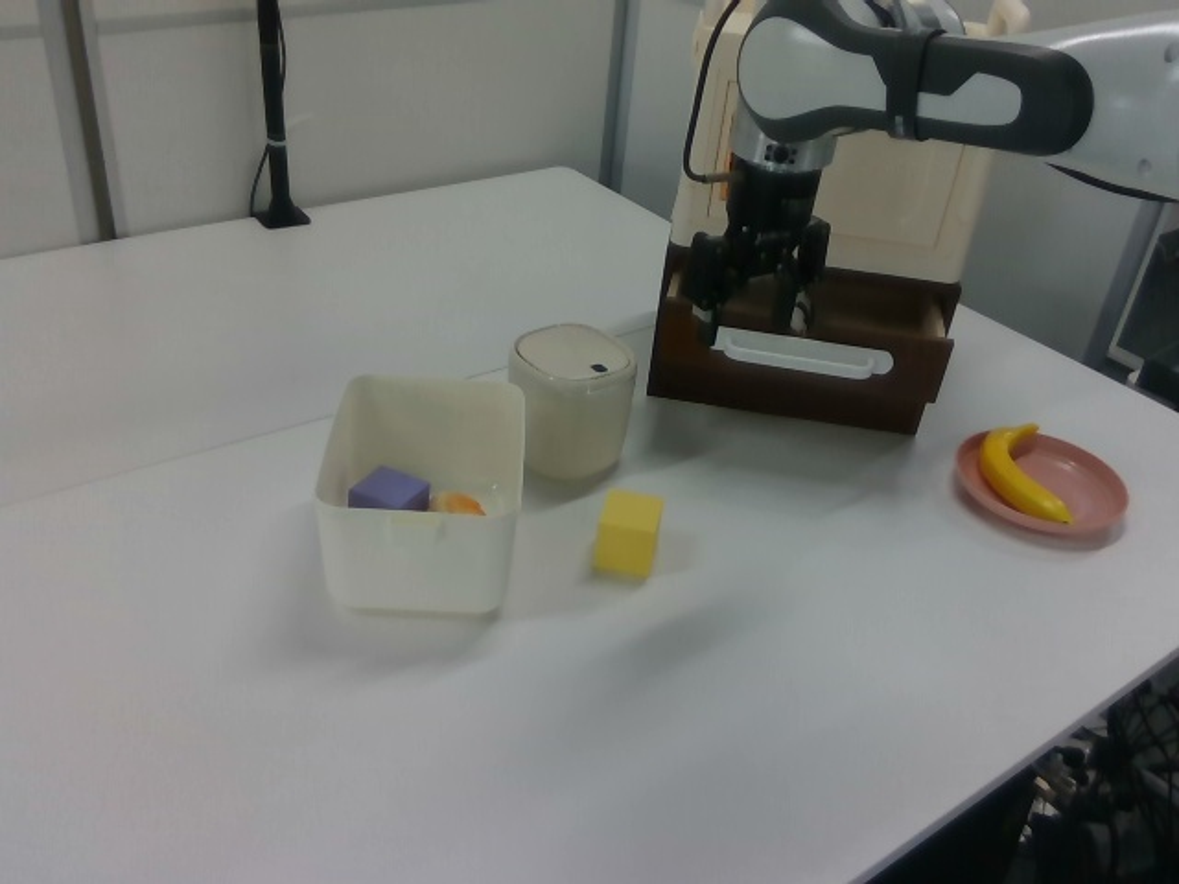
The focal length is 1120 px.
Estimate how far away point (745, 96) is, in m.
0.784
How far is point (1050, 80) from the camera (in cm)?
63.8
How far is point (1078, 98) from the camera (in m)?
0.633
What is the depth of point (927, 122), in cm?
69.5
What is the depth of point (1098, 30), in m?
0.643
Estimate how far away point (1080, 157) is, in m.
0.657
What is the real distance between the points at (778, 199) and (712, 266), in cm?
7.6
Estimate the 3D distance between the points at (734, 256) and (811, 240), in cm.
9.2
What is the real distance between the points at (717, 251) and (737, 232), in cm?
2.9
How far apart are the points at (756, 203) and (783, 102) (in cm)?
17.6
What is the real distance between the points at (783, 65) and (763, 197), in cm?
18.6
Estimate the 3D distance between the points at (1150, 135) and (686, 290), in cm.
41.4
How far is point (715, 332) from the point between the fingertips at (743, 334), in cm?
4.9
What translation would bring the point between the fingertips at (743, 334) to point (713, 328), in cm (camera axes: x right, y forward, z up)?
-3.2, -4.2, 0.1
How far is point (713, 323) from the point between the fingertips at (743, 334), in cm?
5.5
